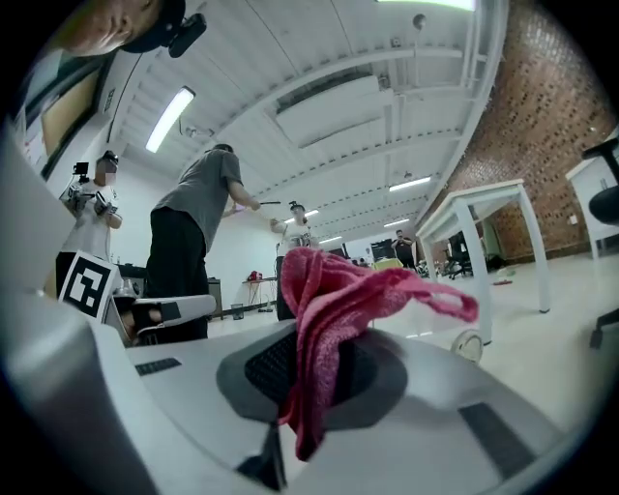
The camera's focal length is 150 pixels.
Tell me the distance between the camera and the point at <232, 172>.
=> around 0.71 meters
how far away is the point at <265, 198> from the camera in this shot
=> around 3.54 meters
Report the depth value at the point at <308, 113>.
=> around 1.52 meters
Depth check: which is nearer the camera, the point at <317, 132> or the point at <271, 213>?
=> the point at <317, 132>
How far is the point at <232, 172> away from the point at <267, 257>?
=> around 3.92 meters
